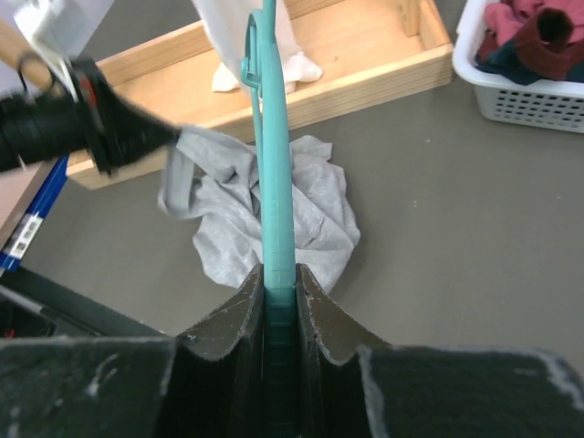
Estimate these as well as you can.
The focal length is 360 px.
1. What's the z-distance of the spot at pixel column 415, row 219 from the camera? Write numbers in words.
sixteen inches
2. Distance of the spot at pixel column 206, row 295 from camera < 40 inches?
yes
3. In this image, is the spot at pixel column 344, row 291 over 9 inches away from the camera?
yes
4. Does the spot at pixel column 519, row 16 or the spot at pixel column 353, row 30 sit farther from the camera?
the spot at pixel column 353, row 30
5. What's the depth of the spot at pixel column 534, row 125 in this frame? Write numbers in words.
fifteen inches
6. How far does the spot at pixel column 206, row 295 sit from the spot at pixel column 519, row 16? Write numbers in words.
twenty inches
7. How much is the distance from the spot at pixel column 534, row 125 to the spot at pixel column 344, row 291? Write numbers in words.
eleven inches
